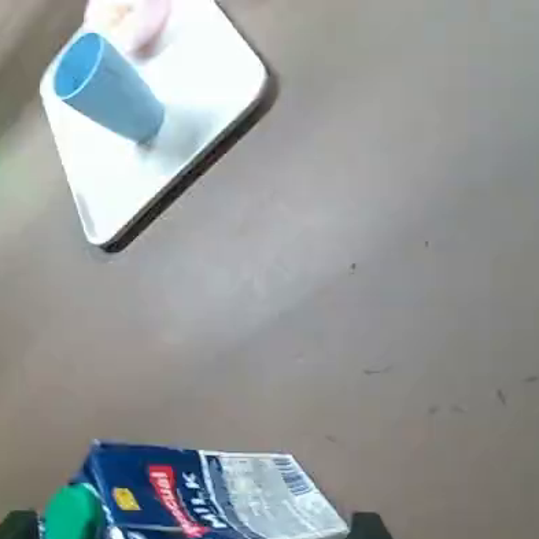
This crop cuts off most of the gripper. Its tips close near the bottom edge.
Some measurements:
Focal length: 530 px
The blue-and-white cardboard carton at <200, 527> lies roughly 11 cm from the fingertips.
